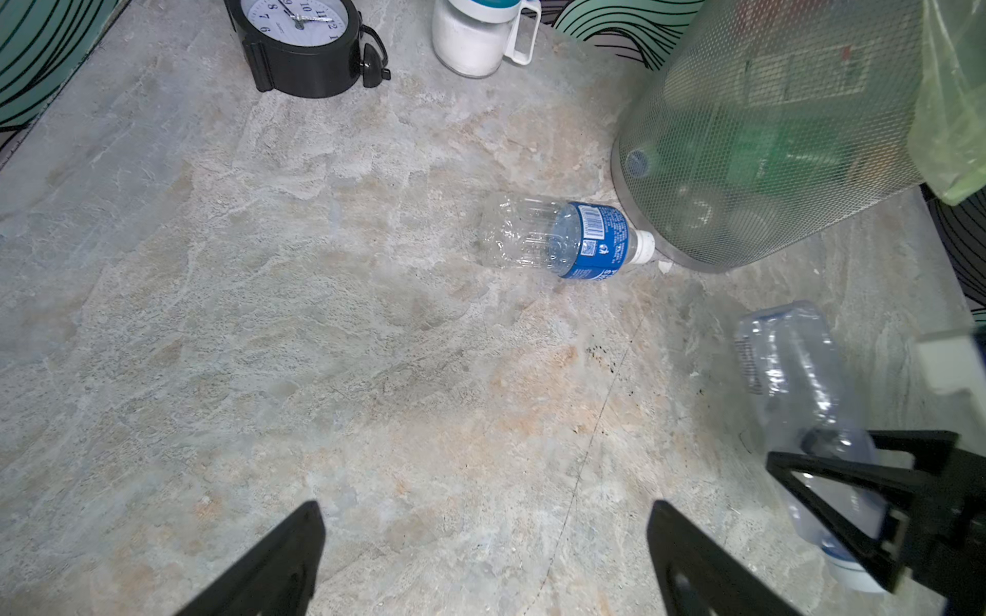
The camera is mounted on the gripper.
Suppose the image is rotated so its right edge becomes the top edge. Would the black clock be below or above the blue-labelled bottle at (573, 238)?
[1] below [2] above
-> [1]
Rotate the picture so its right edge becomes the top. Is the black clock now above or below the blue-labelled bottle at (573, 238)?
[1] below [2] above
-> [1]
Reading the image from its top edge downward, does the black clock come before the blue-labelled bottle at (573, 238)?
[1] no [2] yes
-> [2]
